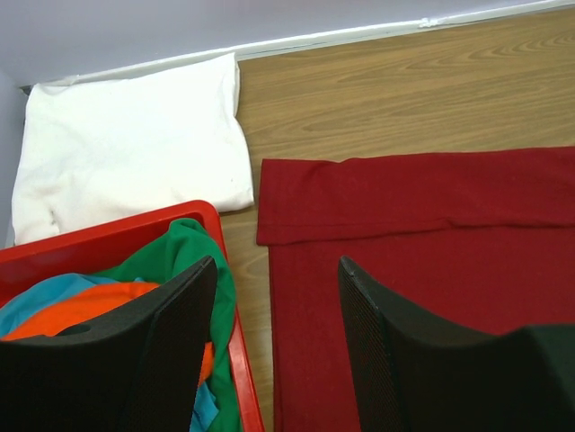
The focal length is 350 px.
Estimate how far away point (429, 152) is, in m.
0.42
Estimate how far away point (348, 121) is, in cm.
45.0
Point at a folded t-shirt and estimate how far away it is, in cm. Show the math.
Position in the image: (126, 144)
Edges: (19, 166), (242, 130)
Apparent size = sqrt((242 - 19)^2 + (166 - 130)^2) = 226 px
True size: about 26.1 cm
Depth = focal length * true size / apparent size = 350 * 26.1 / 226 = 40.4 cm
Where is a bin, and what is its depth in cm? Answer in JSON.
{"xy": [109, 230], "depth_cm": 31.6}
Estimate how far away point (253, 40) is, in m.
0.52
